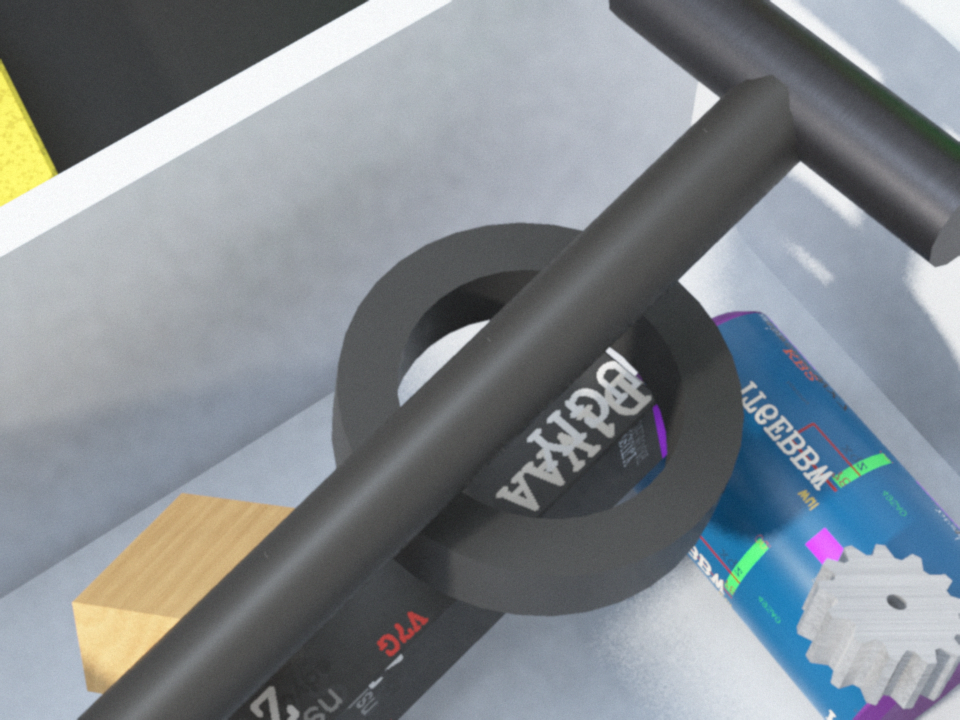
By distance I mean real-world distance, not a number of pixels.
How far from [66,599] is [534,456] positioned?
0.166 metres

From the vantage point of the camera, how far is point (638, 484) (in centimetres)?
60.7

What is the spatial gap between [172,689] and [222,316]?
14.4cm

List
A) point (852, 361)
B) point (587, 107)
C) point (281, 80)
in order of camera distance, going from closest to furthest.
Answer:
point (281, 80)
point (587, 107)
point (852, 361)

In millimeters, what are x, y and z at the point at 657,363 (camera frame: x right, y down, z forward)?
(48, 1, 549)

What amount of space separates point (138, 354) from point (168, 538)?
0.063 metres

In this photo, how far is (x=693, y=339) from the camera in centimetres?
54.1

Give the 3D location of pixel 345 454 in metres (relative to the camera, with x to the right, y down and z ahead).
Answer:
(-0.035, 0.024, 0.518)

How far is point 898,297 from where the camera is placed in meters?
0.617

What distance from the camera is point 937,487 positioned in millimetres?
645

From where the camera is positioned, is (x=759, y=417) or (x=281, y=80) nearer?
(x=281, y=80)

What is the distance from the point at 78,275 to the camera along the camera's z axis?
51.7 cm

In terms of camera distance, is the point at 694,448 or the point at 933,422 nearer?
the point at 694,448

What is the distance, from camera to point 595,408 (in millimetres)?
560

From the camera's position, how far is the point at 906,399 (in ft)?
2.129

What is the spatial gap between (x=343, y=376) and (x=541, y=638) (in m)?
0.139

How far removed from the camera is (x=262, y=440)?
25.66 inches

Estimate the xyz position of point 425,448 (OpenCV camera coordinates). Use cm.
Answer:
(-1.3, 2.1, 47.3)

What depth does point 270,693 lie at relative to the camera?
53.8 cm

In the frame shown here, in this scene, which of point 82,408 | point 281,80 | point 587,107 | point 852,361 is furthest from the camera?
point 852,361

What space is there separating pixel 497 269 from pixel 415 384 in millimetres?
124

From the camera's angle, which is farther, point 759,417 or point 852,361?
point 852,361

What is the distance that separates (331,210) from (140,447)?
98 millimetres
